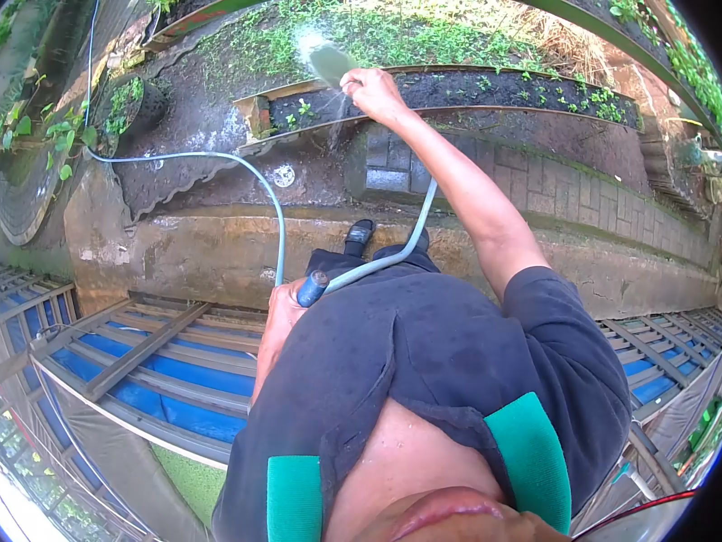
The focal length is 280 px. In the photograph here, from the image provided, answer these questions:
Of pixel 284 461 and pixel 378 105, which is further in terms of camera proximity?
pixel 378 105

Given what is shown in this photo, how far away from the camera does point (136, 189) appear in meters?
1.166

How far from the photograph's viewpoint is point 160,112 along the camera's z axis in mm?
992

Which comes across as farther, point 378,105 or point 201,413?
point 201,413

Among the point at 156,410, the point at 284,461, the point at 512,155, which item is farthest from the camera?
the point at 512,155

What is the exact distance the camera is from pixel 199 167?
3.819ft

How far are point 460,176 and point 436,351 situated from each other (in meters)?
0.220

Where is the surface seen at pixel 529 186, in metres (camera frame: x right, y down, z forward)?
(0.906, -0.436, 1.227)

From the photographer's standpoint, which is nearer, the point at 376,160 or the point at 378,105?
the point at 378,105

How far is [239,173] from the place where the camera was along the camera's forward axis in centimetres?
128.3

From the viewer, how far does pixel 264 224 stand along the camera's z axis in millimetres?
1274

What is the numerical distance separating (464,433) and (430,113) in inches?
55.93

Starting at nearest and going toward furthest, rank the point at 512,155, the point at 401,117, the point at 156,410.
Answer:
the point at 401,117
the point at 156,410
the point at 512,155

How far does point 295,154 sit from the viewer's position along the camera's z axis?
127.0cm

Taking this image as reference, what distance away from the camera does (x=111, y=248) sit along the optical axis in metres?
1.280

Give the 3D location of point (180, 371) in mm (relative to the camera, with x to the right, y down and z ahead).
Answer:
(-719, 415, 894)

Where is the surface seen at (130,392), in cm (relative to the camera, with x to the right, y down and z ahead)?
(-78.6, 43.4, 63.7)

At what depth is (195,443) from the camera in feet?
1.756

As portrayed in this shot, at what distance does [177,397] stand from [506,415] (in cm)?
95.0

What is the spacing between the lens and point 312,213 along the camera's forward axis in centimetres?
130.3

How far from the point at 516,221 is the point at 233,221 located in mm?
1310

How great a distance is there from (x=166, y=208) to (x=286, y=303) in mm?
1444

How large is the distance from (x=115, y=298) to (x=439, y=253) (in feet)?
6.925
